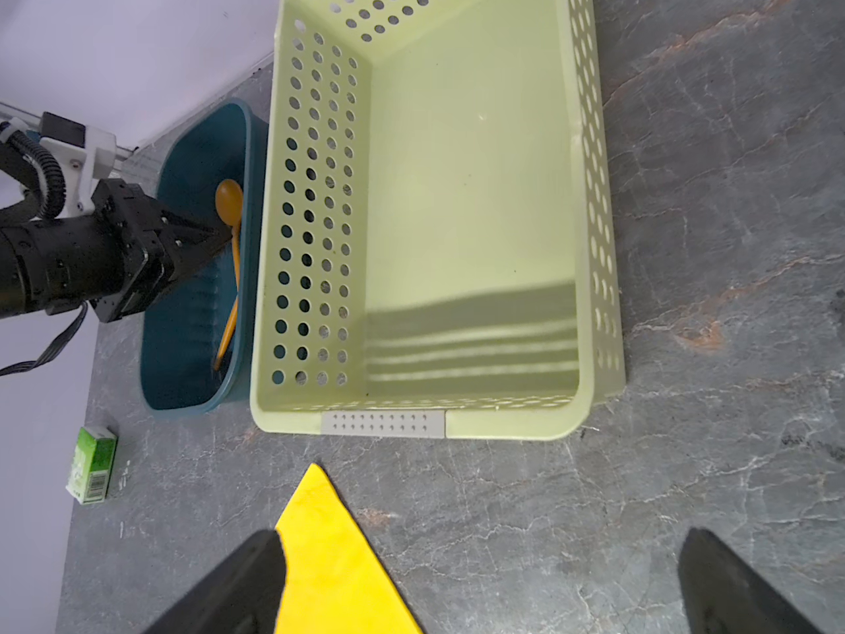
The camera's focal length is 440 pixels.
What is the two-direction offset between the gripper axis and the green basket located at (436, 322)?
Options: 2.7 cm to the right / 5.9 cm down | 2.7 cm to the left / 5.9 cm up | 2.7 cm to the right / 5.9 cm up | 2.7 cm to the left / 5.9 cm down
2.7 cm to the left / 5.9 cm down
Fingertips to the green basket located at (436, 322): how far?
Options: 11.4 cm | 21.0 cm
21.0 cm
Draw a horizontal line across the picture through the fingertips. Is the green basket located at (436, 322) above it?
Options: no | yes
yes
